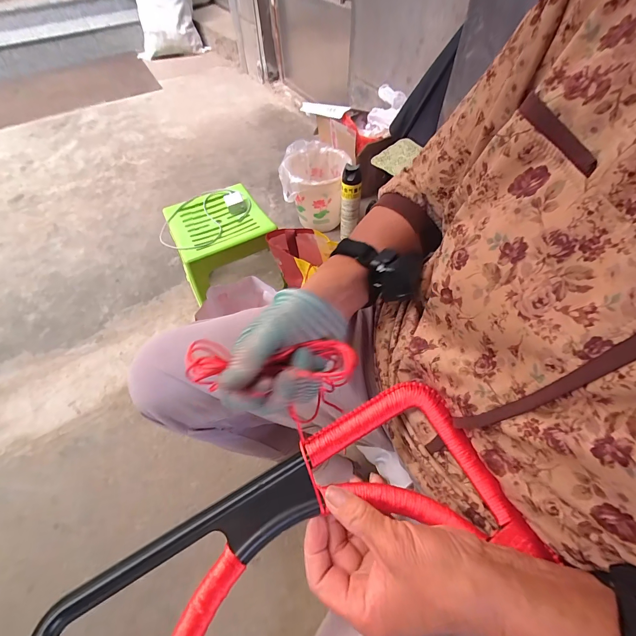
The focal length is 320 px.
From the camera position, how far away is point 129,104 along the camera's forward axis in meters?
1.735

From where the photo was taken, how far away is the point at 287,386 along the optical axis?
245 millimetres

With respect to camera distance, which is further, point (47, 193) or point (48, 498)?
point (47, 193)

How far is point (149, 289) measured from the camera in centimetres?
108.8

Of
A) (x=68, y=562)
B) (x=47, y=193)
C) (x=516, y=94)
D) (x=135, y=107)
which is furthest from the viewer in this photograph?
(x=135, y=107)

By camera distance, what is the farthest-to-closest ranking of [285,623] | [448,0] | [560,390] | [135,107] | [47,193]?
1. [135,107]
2. [47,193]
3. [448,0]
4. [285,623]
5. [560,390]

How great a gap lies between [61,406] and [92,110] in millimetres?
1685

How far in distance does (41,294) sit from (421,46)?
1488 mm

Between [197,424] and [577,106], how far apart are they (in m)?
0.455

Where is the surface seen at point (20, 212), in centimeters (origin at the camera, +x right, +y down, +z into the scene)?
(-122.8, -43.5, 130.5)

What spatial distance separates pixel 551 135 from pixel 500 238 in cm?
6.0

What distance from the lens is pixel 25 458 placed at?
0.765m

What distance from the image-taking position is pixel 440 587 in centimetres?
19.0

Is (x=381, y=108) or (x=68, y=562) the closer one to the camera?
(x=68, y=562)

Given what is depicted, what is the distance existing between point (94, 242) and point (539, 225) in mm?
1464

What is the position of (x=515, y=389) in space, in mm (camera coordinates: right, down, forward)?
(128, 46, 205)

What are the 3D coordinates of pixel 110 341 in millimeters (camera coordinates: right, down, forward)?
(-636, 73, 972)

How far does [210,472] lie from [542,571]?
0.711 meters

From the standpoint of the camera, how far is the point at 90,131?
1616mm

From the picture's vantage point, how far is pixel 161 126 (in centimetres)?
163.9

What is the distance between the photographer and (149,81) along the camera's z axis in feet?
6.456

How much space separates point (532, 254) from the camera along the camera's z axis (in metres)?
0.185

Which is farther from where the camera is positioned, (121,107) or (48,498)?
(121,107)
